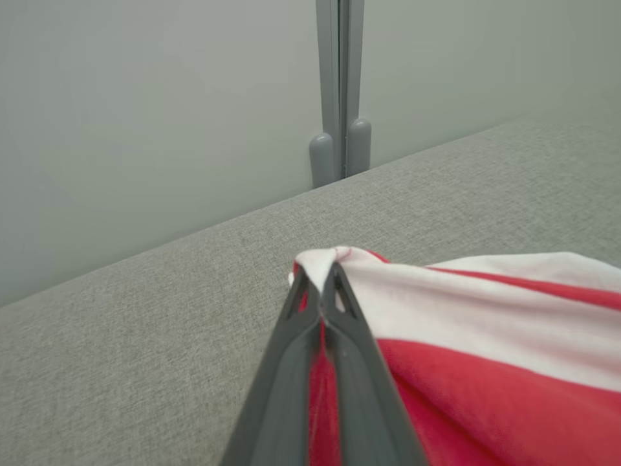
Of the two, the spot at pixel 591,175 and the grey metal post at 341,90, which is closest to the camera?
the spot at pixel 591,175
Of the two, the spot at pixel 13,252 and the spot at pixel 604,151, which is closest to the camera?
the spot at pixel 604,151
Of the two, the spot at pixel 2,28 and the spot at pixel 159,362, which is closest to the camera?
the spot at pixel 159,362
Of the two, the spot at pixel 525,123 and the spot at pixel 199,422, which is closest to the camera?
the spot at pixel 199,422
